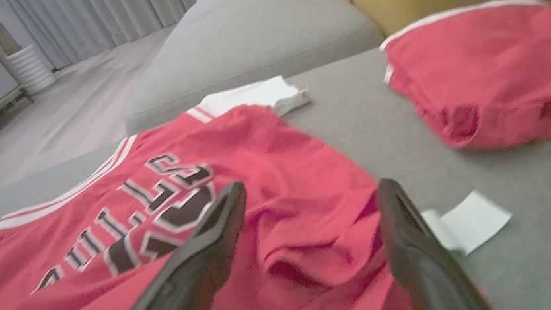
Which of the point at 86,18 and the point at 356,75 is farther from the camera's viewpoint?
the point at 86,18

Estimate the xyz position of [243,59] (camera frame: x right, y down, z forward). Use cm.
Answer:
(-6.1, -18.5, 64.2)

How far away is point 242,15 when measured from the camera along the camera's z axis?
84.8 cm

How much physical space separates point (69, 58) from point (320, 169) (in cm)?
433.1

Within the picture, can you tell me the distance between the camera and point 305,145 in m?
0.26

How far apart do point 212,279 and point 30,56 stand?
12.243ft

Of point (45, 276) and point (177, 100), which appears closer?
point (45, 276)

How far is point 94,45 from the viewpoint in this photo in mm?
3706

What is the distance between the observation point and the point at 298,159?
0.822 ft

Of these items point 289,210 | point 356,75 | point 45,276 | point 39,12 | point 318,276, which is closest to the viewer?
point 318,276

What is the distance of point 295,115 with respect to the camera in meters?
0.32

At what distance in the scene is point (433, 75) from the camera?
0.24 m

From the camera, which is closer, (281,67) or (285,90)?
(285,90)

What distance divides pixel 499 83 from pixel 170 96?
1.887ft

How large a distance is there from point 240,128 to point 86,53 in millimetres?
4154

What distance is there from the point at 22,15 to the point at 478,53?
4438 mm

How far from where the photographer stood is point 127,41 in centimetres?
371.6

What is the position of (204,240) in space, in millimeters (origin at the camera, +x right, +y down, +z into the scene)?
(-18, 22, 85)

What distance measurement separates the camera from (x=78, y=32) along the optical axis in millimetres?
3631

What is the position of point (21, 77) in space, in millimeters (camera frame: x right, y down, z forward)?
(-2144, -659, 2920)

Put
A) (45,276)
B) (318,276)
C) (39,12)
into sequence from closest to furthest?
(318,276), (45,276), (39,12)

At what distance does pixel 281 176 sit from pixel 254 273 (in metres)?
0.08

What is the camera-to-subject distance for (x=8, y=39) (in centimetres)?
307.0
